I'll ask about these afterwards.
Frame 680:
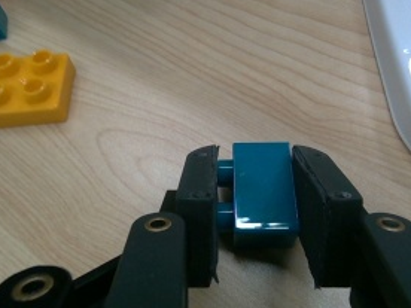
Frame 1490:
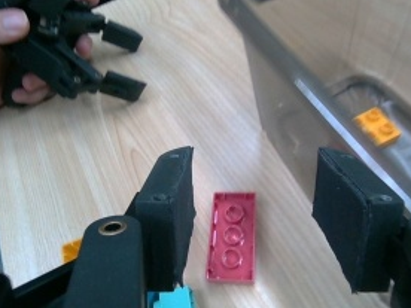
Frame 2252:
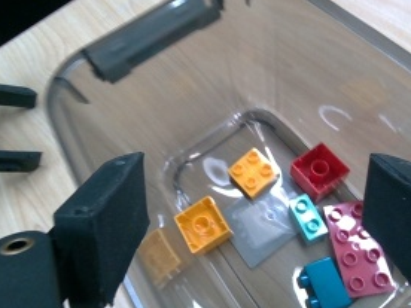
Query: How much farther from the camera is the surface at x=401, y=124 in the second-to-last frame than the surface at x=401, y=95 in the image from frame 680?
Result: 132 millimetres.
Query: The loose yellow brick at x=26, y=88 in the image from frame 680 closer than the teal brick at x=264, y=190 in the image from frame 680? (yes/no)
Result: No.
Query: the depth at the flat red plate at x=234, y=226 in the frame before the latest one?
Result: 227 millimetres.
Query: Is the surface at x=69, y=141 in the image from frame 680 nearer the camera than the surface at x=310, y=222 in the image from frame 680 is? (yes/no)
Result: No.
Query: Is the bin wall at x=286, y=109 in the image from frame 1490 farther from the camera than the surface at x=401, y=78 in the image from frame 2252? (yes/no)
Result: Yes.
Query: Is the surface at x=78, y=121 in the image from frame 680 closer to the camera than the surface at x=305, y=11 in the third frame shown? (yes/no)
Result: Yes.
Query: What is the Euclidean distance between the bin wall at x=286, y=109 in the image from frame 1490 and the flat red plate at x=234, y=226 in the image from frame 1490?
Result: 89 millimetres.
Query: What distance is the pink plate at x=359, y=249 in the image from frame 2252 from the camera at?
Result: 215 millimetres.
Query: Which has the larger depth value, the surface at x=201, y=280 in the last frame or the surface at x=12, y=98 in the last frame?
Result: The surface at x=12, y=98 in the last frame.
